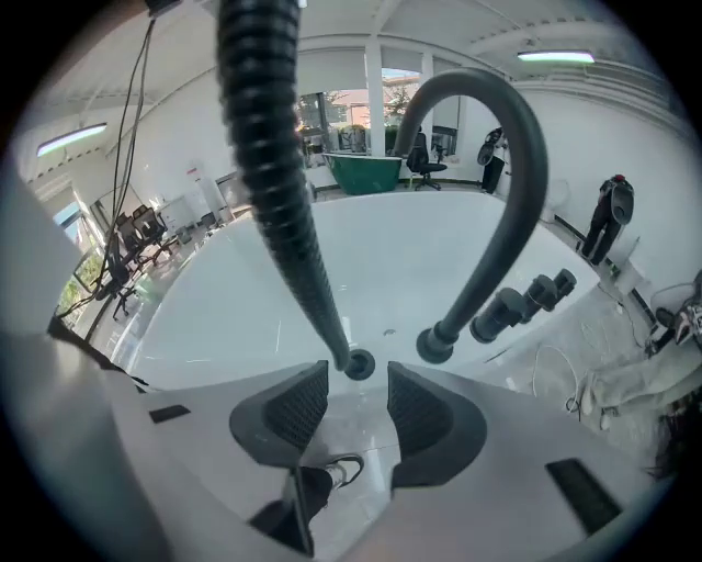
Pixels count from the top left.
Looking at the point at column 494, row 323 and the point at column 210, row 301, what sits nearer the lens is the point at column 494, row 323.
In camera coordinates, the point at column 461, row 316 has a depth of 14 centimetres.
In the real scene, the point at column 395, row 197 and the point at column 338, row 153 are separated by 277 centimetres, point to point.
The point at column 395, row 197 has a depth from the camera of 70 centimetres.
